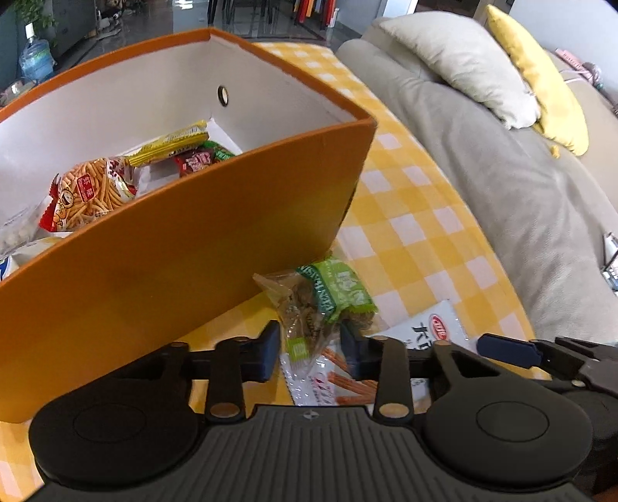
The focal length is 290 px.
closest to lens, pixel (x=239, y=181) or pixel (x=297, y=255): pixel (x=239, y=181)
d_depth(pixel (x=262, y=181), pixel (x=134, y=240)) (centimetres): 2.4
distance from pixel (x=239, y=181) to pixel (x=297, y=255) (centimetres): 9.1
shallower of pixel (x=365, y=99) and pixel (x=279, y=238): pixel (x=279, y=238)
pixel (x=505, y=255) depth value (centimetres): 38.6
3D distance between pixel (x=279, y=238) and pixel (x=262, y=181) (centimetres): 4.9
